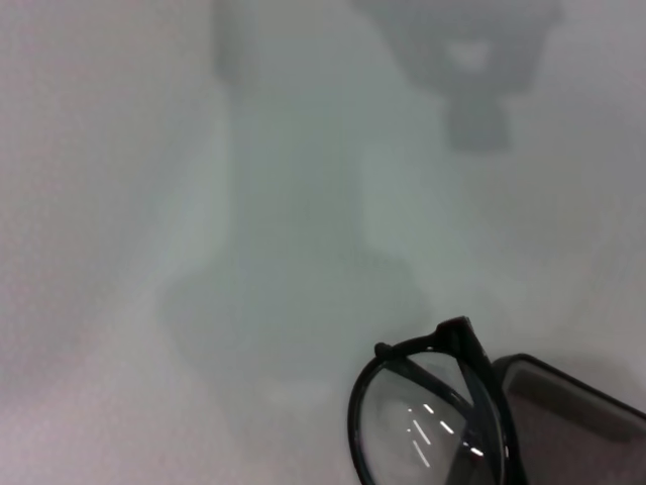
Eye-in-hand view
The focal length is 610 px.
I want the one farther from the camera, pixel (x=314, y=114) or pixel (x=115, y=372). pixel (x=314, y=114)
Pixel (x=629, y=249) is how far from the camera? 28 centimetres
Pixel (x=605, y=298) is how far from pixel (x=293, y=271)? 14 centimetres
What distance separates pixel (x=605, y=298) from the camera? 27 centimetres
Estimate depth: pixel (x=293, y=271). 23 centimetres
distance camera pixel (x=230, y=189) 23 centimetres
I want to know how far pixel (x=629, y=249) is from pixel (x=230, y=189). 18 centimetres
Range to pixel (x=132, y=37)? 24 centimetres
